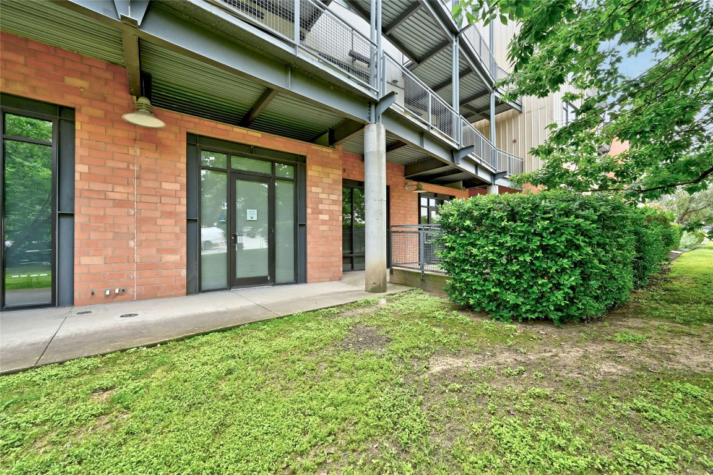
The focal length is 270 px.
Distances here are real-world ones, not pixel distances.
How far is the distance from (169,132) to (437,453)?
637 cm

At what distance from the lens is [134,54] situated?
357 cm

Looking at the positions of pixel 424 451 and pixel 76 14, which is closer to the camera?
pixel 424 451

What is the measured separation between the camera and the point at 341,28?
554 centimetres

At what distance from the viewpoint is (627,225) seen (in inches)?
165

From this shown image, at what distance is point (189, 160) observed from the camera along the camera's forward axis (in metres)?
5.54

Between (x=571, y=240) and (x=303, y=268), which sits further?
(x=303, y=268)

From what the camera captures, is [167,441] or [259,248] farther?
[259,248]

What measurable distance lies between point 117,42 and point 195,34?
148 cm

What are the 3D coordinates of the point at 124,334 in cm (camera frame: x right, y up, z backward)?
(-279, -116, -328)

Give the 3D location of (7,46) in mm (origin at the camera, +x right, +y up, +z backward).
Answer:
(-5065, 2768, -3951)

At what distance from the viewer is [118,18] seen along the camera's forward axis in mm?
3084

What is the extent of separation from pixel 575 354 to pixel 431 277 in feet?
10.4

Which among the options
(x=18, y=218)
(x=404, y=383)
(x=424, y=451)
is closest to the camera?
(x=424, y=451)

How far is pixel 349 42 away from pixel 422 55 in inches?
147

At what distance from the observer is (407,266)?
654 cm

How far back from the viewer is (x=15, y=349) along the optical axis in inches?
110

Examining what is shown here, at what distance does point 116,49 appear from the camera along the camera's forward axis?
4.20 m

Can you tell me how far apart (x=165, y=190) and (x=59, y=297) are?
91.7 inches

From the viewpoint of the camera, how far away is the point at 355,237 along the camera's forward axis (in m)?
9.07

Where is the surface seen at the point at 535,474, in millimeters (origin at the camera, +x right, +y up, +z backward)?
(935, -1243, -1428)

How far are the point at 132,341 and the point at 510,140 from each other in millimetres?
15517

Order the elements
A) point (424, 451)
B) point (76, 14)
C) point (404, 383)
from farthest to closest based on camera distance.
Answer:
point (76, 14)
point (404, 383)
point (424, 451)
